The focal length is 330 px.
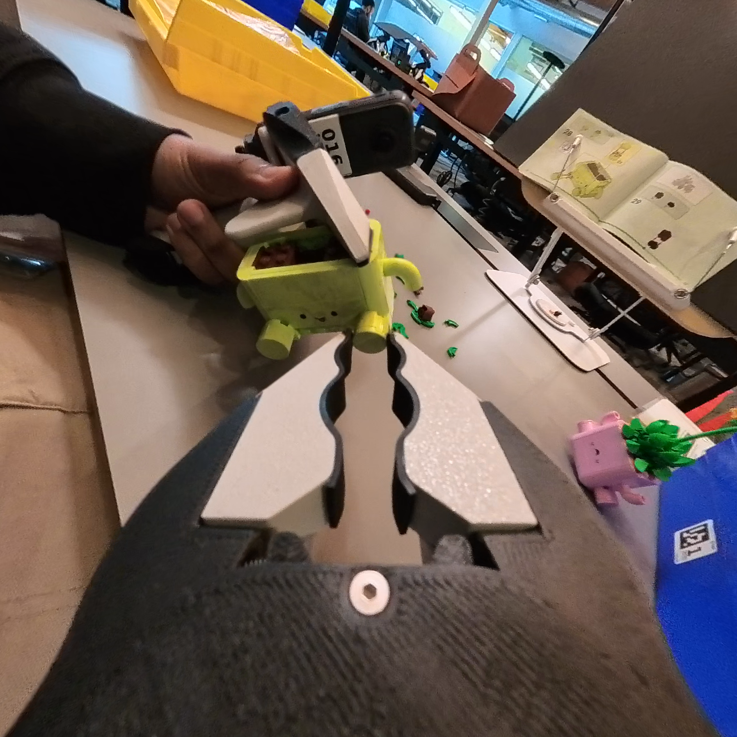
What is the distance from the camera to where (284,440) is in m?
0.08

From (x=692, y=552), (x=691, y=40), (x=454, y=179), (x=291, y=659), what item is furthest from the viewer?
(x=454, y=179)

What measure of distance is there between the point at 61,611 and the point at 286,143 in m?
0.22

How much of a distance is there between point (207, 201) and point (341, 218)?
0.11m

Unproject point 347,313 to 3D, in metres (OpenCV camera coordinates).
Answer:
(-0.010, -0.026, 0.152)

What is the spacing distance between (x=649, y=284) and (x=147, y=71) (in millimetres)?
690

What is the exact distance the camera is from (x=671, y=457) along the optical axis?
0.24 m

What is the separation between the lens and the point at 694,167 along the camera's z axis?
38.1 centimetres

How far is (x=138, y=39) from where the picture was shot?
487 mm

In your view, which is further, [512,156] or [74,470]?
[512,156]

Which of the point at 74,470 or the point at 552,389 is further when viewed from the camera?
the point at 552,389

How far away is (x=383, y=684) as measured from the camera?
0.04 meters

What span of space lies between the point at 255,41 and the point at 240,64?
0.03 meters

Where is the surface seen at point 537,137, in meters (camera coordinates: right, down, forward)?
(0.243, -0.334, 0.467)

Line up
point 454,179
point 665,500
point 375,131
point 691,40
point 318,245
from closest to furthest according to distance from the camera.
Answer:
1. point 318,245
2. point 375,131
3. point 665,500
4. point 691,40
5. point 454,179

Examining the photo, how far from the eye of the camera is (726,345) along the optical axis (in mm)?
1393

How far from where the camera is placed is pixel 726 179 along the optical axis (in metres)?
0.37

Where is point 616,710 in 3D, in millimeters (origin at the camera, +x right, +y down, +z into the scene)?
(30, 41, 40)

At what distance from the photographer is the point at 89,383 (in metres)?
0.18

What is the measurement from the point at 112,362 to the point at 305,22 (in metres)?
4.92

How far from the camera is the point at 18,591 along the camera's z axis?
127mm

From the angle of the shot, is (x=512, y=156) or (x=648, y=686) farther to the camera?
(x=512, y=156)

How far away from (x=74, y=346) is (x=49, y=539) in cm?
9.9
